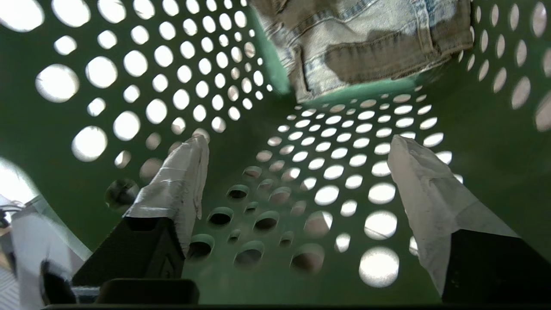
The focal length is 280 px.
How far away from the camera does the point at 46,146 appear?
0.147 meters
